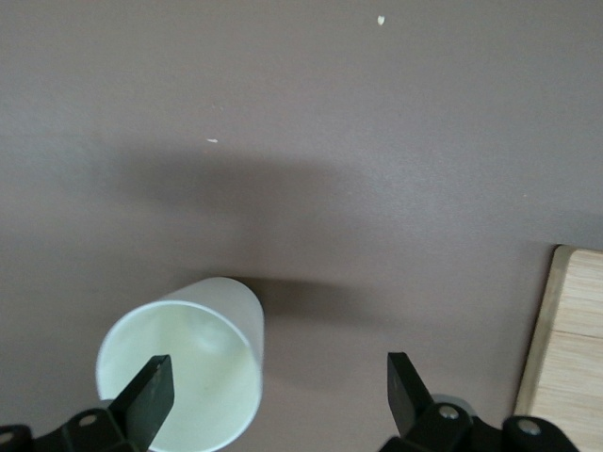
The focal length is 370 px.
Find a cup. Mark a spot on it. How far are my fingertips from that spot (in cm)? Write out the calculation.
Where the fingertips would meet: pixel (279, 360), depth ≈ 16.4 cm
Cup: pixel (208, 324), depth ≈ 24.1 cm
Forward = object depth - fingertip depth = 24.1 - 16.4 = 7.7 cm
Right of the fingertips ≈ -5.2 cm
Down from the fingertips ≈ 0.5 cm
Total distance = √(forward² + right² + down²) = √(7.7² + (-5.2)² + 0.5²) = 9.3 cm
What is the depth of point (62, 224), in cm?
24.0
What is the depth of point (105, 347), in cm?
16.7
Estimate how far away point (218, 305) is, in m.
0.171
